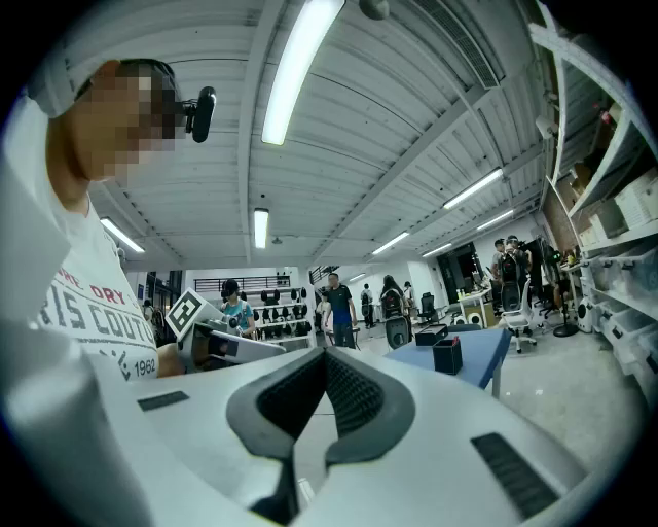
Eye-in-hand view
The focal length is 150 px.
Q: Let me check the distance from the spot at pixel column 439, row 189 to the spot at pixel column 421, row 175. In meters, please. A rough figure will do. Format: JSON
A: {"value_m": 0.7}
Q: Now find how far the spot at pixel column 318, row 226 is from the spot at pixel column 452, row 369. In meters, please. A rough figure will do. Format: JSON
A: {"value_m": 3.1}
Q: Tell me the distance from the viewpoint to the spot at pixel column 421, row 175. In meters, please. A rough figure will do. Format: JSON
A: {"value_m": 2.1}
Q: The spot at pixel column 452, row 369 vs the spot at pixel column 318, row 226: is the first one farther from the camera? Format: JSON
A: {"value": false}
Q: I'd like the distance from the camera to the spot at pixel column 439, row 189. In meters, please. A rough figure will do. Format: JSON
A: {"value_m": 2.4}
